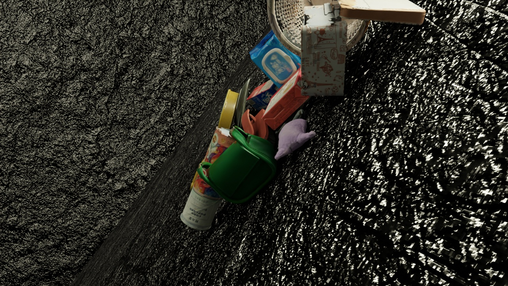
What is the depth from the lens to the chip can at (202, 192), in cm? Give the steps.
Opposite edges: (229, 129), (193, 228)
Real size across the view ≈ 22.4 cm
Size in the image = √((229 − 193)² + (228 − 129)²) = 105 px
Focal length ≈ 360 px
Depth = focal length × real size / size in the image = 360 × 22.4 / 105 = 76.8 cm
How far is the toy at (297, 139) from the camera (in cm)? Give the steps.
Opposite edges: (275, 159), (313, 131)
Real size across the view ≈ 8.7 cm
Size in the image = √((313 − 275)² + (159 − 131)²) = 47 px
Depth = focal length × real size / size in the image = 360 × 8.7 / 47 = 66.6 cm
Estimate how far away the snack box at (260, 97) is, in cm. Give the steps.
Opposite edges: (273, 82), (252, 106)
Real size across the view ≈ 9.2 cm
Size in the image = √((273 − 252)² + (106 − 82)²) = 32 px
Depth = focal length × real size / size in the image = 360 × 9.2 / 32 = 103.5 cm
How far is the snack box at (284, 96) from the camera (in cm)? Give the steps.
Opposite edges: (301, 77), (262, 117)
Real size across the view ≈ 12.7 cm
Size in the image = √((301 − 262)² + (117 − 77)²) = 56 px
Depth = focal length × real size / size in the image = 360 × 12.7 / 56 = 81.6 cm
